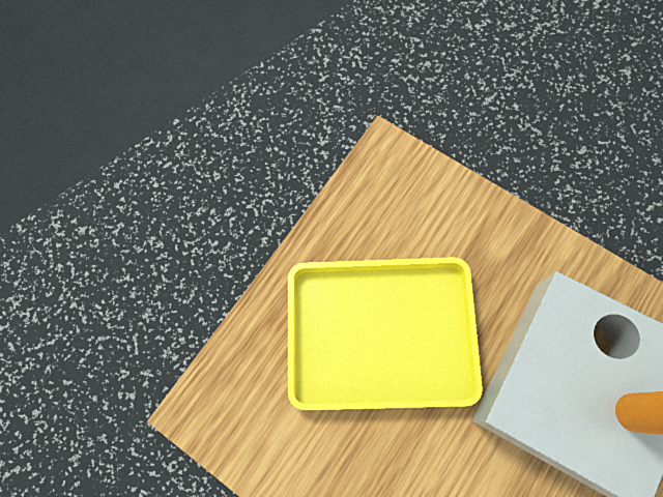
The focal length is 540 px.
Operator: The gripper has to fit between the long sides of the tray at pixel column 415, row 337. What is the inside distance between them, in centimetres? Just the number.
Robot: 8.8
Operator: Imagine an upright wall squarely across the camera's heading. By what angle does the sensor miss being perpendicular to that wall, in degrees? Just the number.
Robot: 17
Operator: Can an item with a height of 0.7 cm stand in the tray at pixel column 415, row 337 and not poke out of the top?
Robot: yes
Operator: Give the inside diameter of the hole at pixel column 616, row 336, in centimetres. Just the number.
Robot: 2.7
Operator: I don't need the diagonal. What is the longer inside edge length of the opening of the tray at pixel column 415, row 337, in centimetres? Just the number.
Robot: 11.4
